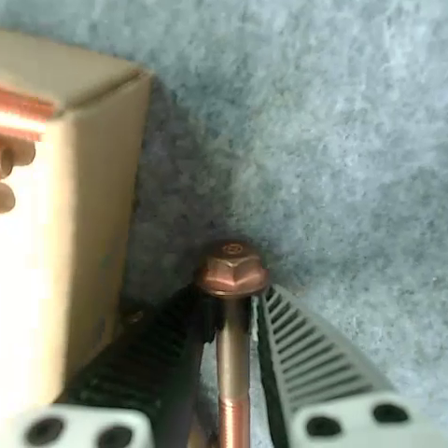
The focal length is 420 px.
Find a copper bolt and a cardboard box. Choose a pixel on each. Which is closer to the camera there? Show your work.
Copper bolt: at (231, 273), depth ≈ 10.9 cm
Cardboard box: at (89, 233), depth ≈ 7.6 cm
Comparison: 7.6 < 10.9
Closer: cardboard box
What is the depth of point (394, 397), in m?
0.079
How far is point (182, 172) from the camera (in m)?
0.114
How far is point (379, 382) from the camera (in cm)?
8.5
